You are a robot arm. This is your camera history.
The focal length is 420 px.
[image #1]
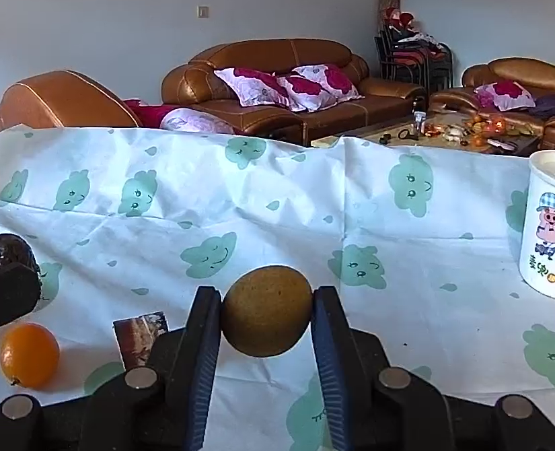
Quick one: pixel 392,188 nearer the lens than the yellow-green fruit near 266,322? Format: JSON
{"result": false}
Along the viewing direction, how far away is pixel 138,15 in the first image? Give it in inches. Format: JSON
{"result_in": 95}
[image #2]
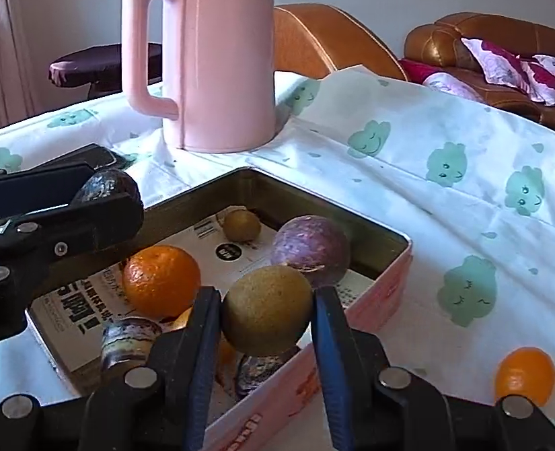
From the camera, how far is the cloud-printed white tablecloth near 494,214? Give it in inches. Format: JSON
{"result_in": 14}
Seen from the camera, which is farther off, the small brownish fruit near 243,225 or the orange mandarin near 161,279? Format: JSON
{"result": "small brownish fruit"}
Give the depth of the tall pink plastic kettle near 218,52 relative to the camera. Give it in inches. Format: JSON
{"result_in": 16}
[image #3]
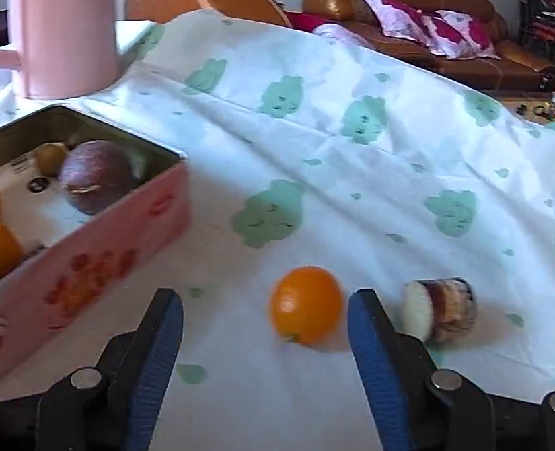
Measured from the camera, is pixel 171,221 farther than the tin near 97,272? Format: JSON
{"result": true}
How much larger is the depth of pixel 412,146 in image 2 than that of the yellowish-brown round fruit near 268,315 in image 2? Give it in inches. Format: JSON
{"result_in": 13}
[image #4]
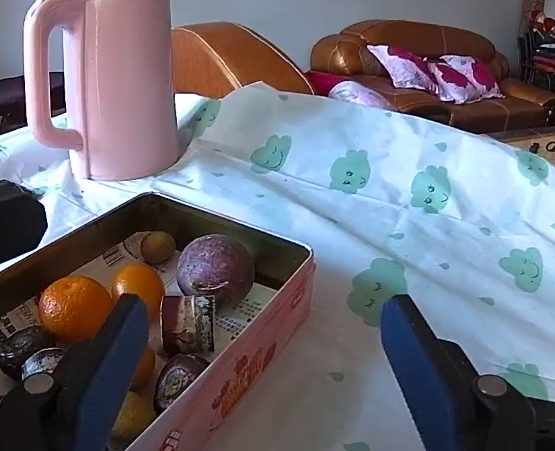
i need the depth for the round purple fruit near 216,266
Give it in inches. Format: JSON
{"result_in": 10}
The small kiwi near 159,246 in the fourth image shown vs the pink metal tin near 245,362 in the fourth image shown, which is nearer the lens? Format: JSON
{"result": "pink metal tin"}
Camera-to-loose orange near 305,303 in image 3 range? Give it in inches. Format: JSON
{"result_in": 8}
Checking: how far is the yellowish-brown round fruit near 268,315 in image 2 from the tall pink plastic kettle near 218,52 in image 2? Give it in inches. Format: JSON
{"result_in": 14}
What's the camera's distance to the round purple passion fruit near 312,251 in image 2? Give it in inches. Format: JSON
{"result_in": 9}
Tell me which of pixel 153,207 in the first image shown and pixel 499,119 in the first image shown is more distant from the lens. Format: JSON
{"result": "pixel 499,119 in the first image shown"}
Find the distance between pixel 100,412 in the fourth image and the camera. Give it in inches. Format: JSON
{"result_in": 3}
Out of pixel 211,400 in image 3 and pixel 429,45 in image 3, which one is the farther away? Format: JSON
{"result": "pixel 429,45 in image 3"}
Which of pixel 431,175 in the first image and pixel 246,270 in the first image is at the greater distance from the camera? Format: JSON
{"result": "pixel 431,175 in the first image"}
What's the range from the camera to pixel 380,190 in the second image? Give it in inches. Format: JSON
{"result_in": 14}
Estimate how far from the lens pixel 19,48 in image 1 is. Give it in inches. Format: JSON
{"result_in": 76}
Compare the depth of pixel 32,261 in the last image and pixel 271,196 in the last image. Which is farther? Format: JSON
{"result": "pixel 271,196 in the last image"}
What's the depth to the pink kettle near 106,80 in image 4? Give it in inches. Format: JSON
{"result_in": 15}
